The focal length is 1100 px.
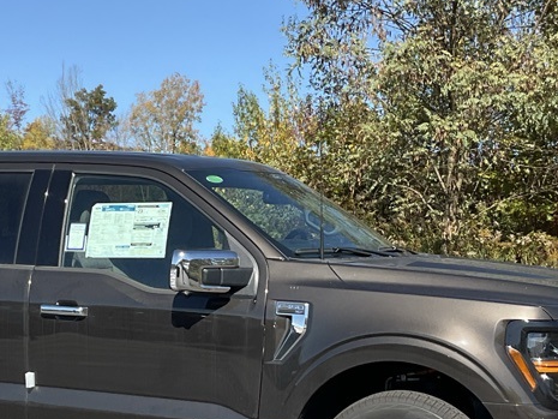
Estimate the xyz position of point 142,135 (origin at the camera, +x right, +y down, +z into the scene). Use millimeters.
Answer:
(-7104, -3857, 57231)

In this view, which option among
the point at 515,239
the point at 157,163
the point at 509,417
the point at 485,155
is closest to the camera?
the point at 509,417

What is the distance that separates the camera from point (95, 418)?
5441 millimetres

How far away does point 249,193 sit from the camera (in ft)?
19.1

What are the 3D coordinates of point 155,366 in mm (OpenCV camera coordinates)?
(-606, 772, 5348)

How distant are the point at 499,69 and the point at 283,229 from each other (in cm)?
1280

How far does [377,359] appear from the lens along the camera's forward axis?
502 centimetres

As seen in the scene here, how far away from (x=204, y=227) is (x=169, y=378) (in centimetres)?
78

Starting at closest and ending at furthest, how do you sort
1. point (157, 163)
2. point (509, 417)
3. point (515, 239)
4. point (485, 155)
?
point (509, 417) < point (157, 163) < point (515, 239) < point (485, 155)

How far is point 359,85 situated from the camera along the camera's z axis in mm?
18725

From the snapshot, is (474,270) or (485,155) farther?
(485,155)

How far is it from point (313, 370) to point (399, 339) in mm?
428

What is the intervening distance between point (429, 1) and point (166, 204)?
13701 millimetres

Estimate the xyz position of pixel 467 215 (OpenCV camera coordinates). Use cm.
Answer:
(320, 12, 1928)

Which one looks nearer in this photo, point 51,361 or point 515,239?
point 51,361

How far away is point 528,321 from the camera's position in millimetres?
4864

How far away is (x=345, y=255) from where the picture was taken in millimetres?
5709

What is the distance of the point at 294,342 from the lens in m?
5.17

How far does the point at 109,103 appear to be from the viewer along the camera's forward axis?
65176 mm

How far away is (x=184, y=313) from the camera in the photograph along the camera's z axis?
17.4 feet

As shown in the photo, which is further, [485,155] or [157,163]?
[485,155]

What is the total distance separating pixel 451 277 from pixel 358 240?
1.10 meters

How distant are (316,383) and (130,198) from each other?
55.8 inches
